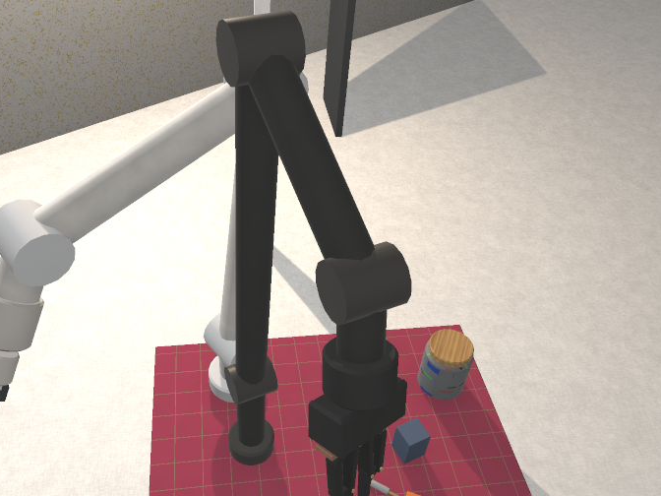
camera to point 307,215 longer than camera to the jar near 446,364? (Y/N) N
Camera distance of the block near 410,440? Measure in centimeters. Round it. Leave out the unit. 105
Is point 338,484 nearer to the point the photo was taken from than point 524,340? (Y/N) Y
Tell me the distance from the viewpoint to point 433,373. Measure in centimeters. Round it. Leave out the unit. 115
Tell me: point 282,212 or point 265,440, which is nearer the camera? point 265,440
camera to point 455,226 distance pls
Measure in centimeters. Round it. Leave out the unit. 267
Estimate the real-world distance between the block near 410,440 and the jar near 446,364. Measure in centimeters. Round it. Leave out the unit. 15
